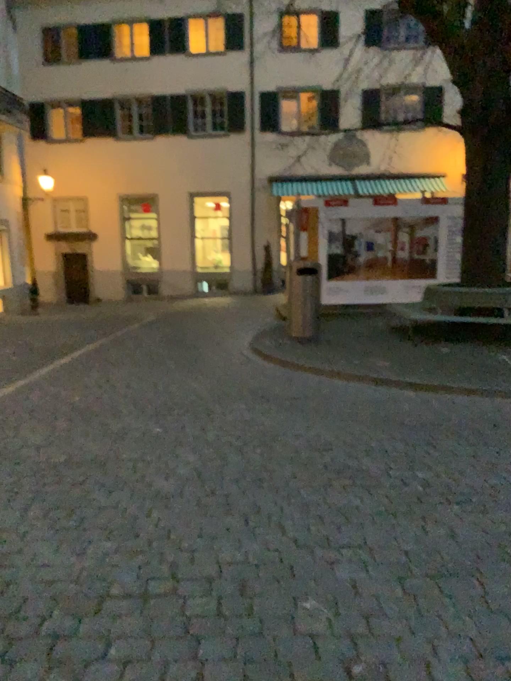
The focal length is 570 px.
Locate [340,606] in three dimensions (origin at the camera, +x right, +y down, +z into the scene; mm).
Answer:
(342, 1084, 2260)

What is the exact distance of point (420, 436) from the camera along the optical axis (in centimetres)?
428

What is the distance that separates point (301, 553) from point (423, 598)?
0.59 meters

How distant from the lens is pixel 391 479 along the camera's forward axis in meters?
3.52

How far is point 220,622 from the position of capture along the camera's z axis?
217cm

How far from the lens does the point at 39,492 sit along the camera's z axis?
3.42m

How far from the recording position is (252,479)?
356cm

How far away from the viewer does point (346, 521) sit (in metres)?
2.97

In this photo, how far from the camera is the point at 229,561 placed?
2.60 meters

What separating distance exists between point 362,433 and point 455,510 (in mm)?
1331

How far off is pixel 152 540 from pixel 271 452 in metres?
1.38

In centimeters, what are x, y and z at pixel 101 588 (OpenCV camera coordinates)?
(-65, 108, 242)

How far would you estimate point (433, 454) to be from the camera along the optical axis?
391 cm

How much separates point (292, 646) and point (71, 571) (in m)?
1.08

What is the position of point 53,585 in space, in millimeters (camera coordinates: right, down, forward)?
(-864, 1084, 2451)

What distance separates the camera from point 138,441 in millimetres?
4277
